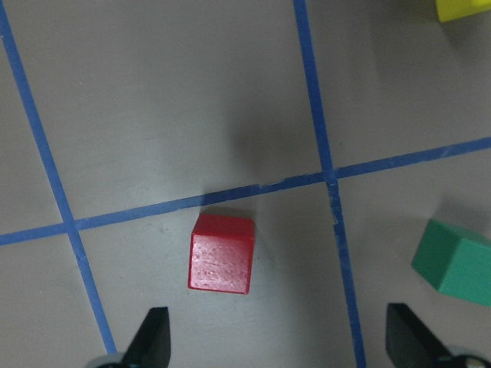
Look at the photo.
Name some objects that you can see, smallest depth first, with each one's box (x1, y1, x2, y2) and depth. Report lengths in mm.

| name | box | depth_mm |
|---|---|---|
| red block | [188, 214, 255, 294] | 276 |
| green block | [412, 219, 491, 306] | 279 |

